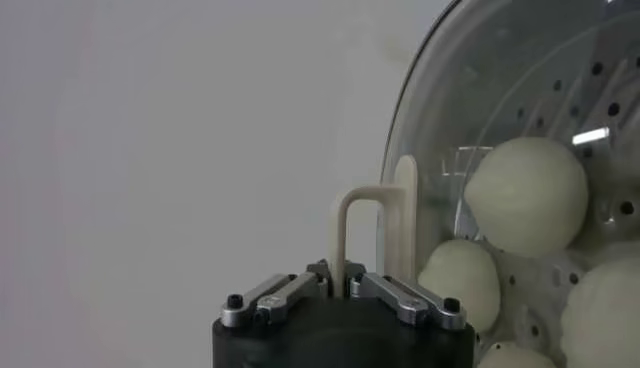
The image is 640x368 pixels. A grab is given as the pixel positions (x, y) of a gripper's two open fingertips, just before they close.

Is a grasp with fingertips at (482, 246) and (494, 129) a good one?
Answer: No

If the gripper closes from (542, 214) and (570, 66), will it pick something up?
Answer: No

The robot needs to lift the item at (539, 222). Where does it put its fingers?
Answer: [[514, 261], [529, 127]]

